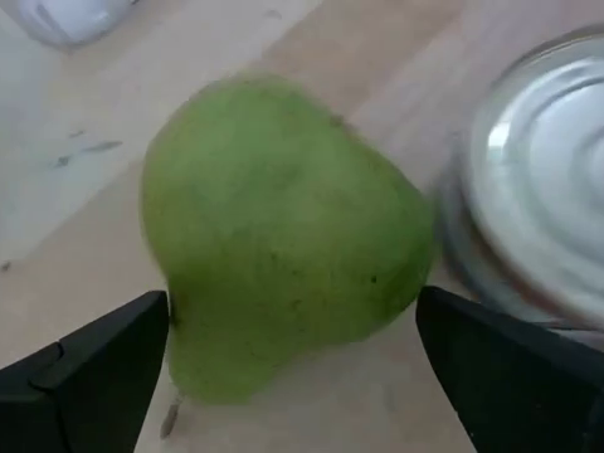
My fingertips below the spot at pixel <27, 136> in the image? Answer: Yes.
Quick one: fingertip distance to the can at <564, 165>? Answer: 0.081 m away.
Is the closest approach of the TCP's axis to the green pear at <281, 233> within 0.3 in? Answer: No.
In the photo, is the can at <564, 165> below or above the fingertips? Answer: In the photo, the can at <564, 165> is above the fingertips.
